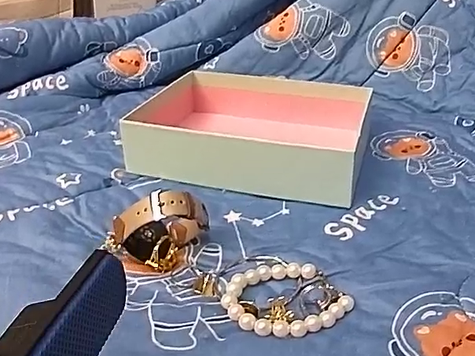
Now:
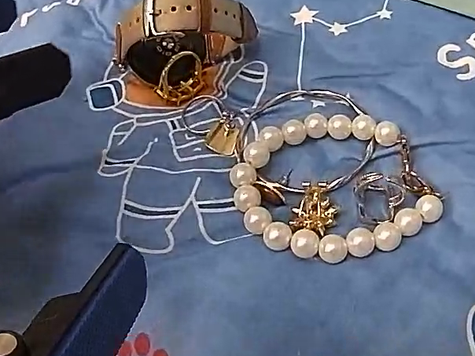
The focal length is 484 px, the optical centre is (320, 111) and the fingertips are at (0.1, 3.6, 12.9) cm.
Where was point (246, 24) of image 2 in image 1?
[206, 217]
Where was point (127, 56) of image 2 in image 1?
[127, 239]
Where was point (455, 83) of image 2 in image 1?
[340, 242]
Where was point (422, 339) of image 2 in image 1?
out of view
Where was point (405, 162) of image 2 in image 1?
[324, 283]
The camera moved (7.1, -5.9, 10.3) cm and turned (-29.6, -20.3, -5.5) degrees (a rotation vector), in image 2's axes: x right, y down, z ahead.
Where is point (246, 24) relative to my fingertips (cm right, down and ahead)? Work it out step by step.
In image 1: (206, 217)
Lens distortion: small
Corrected for the turn = (206, 217) rotated by (29.6, 20.3, 5.5) degrees = (386, -44)
Shift in x = 386 - 246 = 140 px
Pixels from centre = 386 - 320 = 66 px
Depth = (focal length * move right - pixels from centre * move ahead) / shift = (484 * 7.1 - 66 * 10.3) / 140 = (3436.4 - 679.8) / 140 = 2756.6 / 140 = 19.7 cm
Right of the camera = (x - centre x) * depth / focal length = (246 - 320) * 19.7 / 484 = -3.0 cm
Down from the camera = (y - centre y) * depth / focal length = (24 - 111) * 19.7 / 484 = -3.5 cm
Offset = (right, down, depth) - fingertips = (-3.0, -3.5, 19.7) - (0.1, 3.6, 12.9) = (-3.1, -7.1, 6.8) cm
Between the fingers? no
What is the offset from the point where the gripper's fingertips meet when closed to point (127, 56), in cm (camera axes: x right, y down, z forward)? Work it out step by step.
In image 1: (127, 239)
Lens distortion: large, but it has little effect on this depth
Corrected for the turn = (127, 239) rotated by (29.6, 20.3, 5.5) degrees = (312, -29)
Shift in x = 312 - 127 = 185 px
Pixels from centre = 312 - 320 = -8 px
Depth = (focal length * move right - pixels from centre * move ahead) / shift = (484 * 7.1 - (-8) * 10.3) / 185 = (3436.4 - (-82.4)) / 185 = 3518.8 / 185 = 19.0 cm
Right of the camera ~ -8.1 cm
Down from the camera ~ -2.3 cm
Offset = (right, down, depth) - fingertips = (-8.1, -2.3, 19.0) - (0.1, 3.6, 12.9) = (-8.2, -5.9, 6.1) cm
Between the fingers? no
